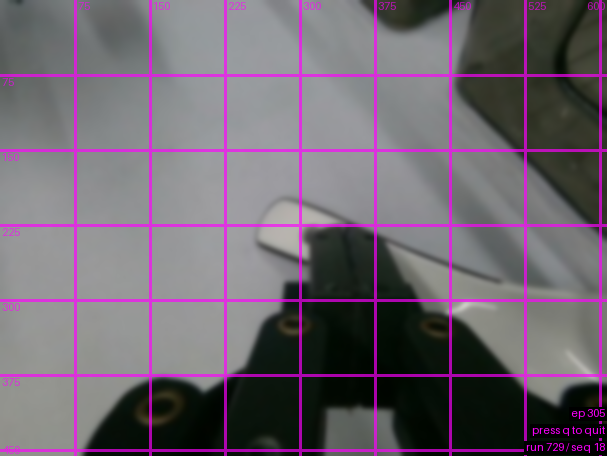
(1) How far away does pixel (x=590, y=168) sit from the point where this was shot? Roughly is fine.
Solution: 11 centimeters
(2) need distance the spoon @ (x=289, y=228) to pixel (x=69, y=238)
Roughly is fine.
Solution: 7 centimeters
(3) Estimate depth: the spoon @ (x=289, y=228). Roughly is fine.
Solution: 13 centimeters
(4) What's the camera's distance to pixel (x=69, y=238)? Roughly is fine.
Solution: 14 centimeters
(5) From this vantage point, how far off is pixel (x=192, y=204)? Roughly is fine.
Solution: 14 centimeters
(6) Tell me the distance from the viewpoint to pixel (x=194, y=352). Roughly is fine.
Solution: 12 centimeters
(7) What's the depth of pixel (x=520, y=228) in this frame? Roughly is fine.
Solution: 12 centimeters
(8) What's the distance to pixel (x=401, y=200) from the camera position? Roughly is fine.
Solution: 13 centimeters
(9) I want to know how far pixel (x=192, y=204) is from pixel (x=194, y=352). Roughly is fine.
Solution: 5 centimeters
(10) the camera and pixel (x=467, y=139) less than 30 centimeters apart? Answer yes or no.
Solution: Yes
